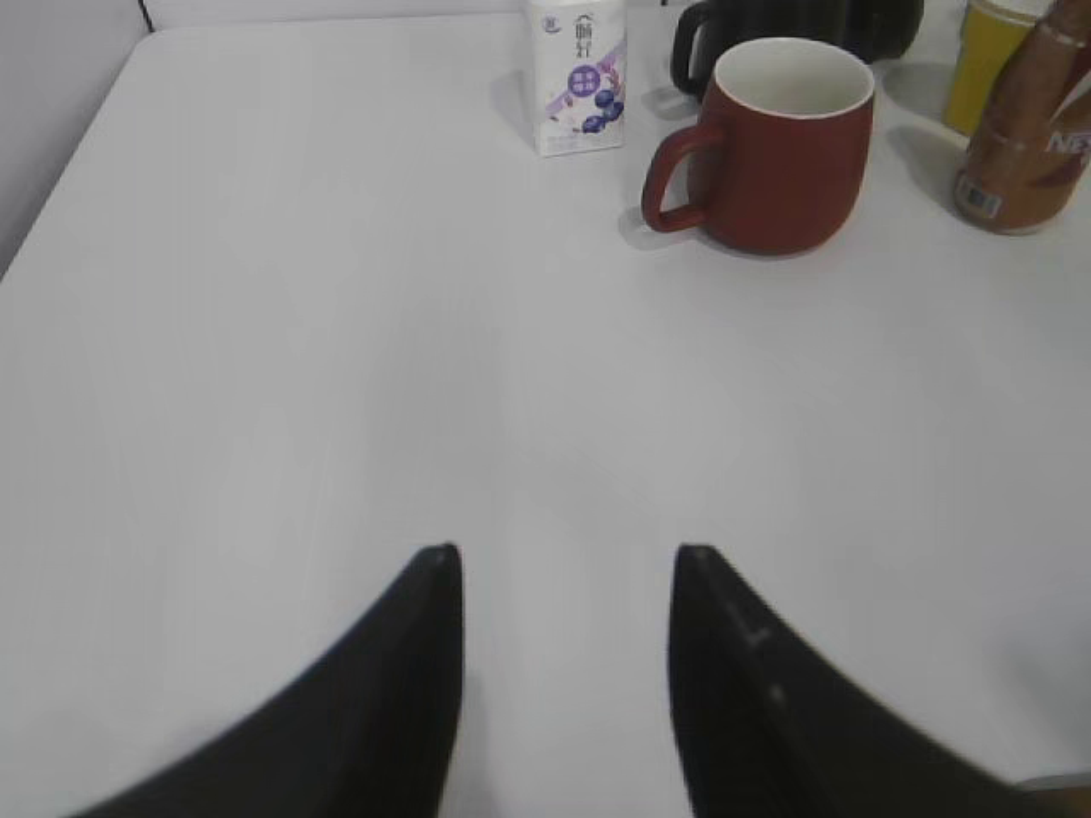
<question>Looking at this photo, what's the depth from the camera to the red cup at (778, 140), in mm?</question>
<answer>395 millimeters</answer>
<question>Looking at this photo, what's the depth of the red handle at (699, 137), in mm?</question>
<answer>411 millimeters</answer>
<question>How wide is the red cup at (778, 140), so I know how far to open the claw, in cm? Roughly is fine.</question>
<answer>9 centimeters</answer>
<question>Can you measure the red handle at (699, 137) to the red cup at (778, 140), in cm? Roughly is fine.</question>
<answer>4 centimeters</answer>
